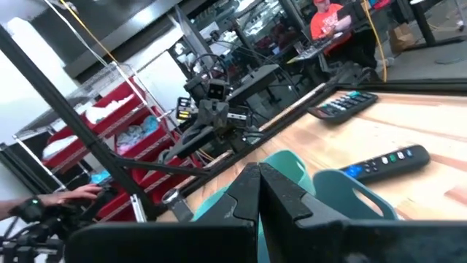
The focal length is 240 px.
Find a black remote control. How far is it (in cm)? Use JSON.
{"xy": [406, 160], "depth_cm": 31.6}
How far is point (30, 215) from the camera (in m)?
0.650
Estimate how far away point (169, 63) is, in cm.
302.4
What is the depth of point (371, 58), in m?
2.955
